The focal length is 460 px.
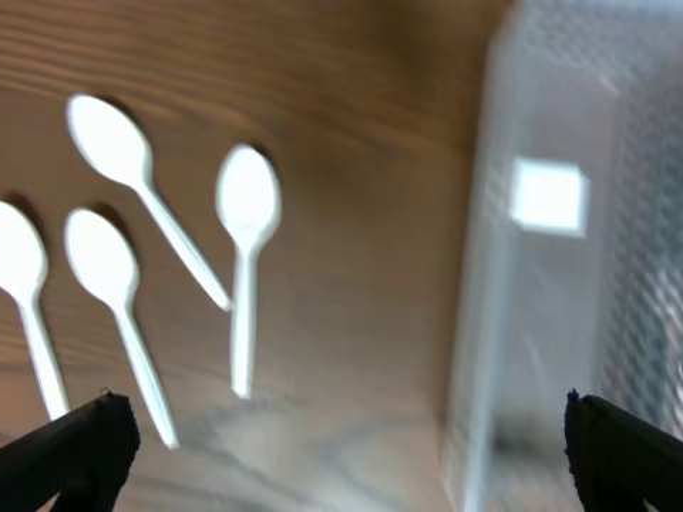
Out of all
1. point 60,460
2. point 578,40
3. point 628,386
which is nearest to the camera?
point 60,460

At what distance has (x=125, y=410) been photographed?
0.093m

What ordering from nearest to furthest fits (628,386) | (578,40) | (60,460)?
(60,460) < (628,386) < (578,40)

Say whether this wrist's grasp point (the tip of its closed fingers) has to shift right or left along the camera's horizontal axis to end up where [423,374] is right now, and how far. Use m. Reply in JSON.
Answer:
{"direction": "right", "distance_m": 0.059}

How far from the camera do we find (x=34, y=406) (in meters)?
0.315

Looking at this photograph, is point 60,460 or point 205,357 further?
point 205,357

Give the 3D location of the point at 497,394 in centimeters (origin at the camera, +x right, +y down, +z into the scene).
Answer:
(11.2, 10.0, 33.3)

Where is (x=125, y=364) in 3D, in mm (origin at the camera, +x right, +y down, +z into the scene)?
(-149, 75, 319)

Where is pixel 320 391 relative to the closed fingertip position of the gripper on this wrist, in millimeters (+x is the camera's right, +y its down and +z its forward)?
(-14, 62, 231)

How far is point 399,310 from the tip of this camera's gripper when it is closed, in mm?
239

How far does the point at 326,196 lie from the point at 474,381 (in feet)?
0.558

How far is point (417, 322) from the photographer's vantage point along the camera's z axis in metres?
0.332

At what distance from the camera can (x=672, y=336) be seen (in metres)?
0.282

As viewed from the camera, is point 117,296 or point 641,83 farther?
point 641,83

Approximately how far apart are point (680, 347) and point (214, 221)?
308mm

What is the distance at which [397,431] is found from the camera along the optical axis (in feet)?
1.078

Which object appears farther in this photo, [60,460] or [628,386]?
[628,386]

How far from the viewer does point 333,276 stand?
329mm

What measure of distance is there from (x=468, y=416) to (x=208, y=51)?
32.0cm

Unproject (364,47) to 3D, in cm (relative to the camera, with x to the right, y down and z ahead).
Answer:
(1.7, -15.2, 33.5)

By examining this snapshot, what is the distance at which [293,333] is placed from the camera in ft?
1.071

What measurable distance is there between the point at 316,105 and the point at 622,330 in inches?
10.72

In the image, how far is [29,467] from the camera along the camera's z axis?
6.6cm

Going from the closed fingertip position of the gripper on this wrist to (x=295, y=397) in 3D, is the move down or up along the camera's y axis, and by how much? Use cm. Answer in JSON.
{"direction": "down", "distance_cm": 6.6}

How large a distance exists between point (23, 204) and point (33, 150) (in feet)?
0.125

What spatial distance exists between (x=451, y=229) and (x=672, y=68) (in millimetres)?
195

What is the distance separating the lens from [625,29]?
1.082ft
